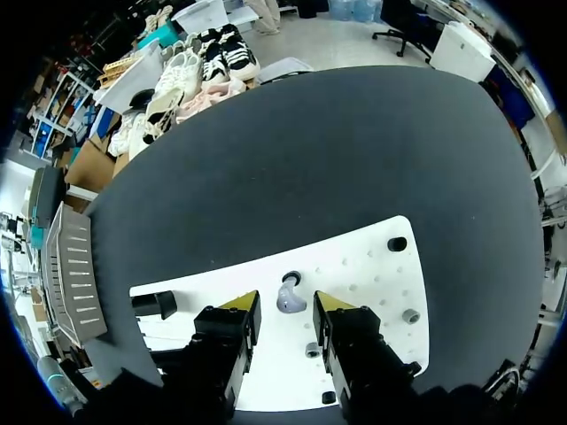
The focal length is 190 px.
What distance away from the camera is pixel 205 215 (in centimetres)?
15.9

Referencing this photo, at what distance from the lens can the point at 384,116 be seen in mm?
147

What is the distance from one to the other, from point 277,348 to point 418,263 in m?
0.13

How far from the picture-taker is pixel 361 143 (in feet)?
0.48

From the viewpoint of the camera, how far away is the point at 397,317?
11.5 cm

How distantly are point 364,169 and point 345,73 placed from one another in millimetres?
135

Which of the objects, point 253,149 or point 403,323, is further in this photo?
point 253,149

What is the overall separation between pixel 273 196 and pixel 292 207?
19mm

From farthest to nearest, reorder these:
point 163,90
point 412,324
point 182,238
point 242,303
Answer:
1. point 163,90
2. point 182,238
3. point 412,324
4. point 242,303

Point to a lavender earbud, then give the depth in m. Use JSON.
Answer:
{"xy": [290, 295], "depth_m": 0.101}

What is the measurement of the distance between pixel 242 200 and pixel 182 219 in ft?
0.22

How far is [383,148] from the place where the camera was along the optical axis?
0.469 feet

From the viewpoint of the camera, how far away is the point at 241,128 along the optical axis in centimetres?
16.7

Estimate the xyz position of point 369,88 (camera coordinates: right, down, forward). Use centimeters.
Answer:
(9.2, -15.1, 15.4)

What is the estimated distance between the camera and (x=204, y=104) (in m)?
0.38

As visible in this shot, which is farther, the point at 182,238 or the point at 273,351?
the point at 182,238

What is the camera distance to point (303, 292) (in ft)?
0.42

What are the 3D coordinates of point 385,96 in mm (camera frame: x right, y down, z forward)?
(108, -138, 150)
